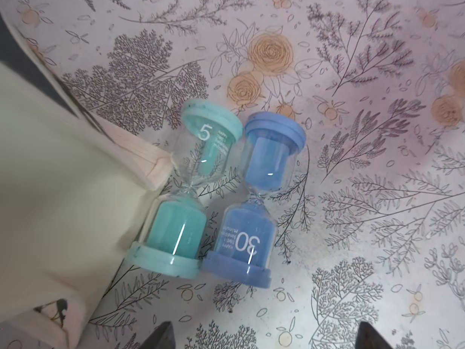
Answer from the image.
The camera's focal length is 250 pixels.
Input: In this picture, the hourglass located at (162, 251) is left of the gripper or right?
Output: Left
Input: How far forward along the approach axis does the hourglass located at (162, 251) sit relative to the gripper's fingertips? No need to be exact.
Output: About 0.05 metres
